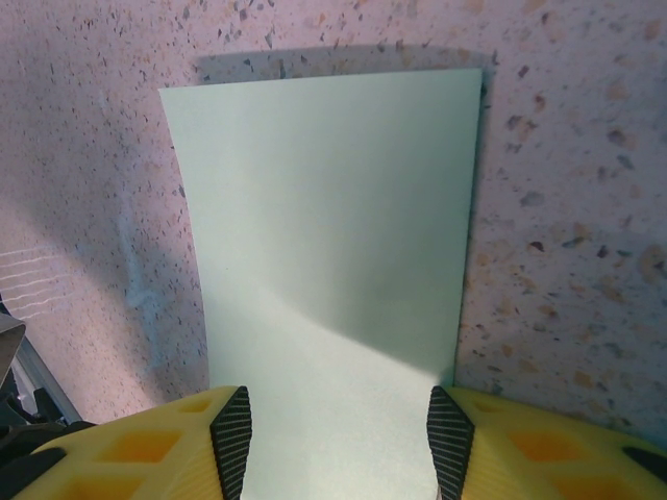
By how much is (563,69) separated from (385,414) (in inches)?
3.34

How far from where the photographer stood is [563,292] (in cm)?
7.0

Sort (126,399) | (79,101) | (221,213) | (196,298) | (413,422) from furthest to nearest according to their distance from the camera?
1. (126,399)
2. (79,101)
3. (196,298)
4. (221,213)
5. (413,422)

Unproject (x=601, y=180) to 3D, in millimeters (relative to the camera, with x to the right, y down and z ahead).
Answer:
(41, -11, 62)

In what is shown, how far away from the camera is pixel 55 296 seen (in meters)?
0.334

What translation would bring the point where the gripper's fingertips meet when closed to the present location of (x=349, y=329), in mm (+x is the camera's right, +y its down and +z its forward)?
(2, -15, 13)

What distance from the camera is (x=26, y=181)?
0.312 meters

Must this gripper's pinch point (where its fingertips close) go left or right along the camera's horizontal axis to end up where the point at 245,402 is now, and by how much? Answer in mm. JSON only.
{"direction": "left", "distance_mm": 21}

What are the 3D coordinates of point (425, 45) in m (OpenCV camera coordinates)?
(0.017, -0.039, 0.076)

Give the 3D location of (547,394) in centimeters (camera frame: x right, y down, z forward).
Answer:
(4.0, 2.6, 7.6)

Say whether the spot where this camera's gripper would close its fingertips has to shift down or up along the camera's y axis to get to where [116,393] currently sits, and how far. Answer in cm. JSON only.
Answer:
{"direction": "down", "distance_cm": 6.1}

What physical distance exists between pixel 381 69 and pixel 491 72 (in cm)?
2.3

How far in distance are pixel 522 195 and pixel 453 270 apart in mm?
20

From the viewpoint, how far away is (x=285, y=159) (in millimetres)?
107

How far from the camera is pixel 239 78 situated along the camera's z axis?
11.4 cm

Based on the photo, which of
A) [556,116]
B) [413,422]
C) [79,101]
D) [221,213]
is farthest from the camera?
[79,101]

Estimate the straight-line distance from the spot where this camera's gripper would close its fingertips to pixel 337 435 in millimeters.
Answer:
34

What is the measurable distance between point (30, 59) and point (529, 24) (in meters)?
0.281

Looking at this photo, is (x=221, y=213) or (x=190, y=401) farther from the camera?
(x=221, y=213)

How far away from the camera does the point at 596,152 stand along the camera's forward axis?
62 mm

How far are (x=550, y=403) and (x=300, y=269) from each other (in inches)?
2.63

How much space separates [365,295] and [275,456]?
0.277 ft

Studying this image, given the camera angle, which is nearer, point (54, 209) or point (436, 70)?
point (436, 70)

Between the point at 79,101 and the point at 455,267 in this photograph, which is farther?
the point at 79,101

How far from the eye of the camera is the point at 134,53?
15.1 cm

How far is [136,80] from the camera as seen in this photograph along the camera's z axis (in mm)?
155

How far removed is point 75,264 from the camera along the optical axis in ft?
0.889
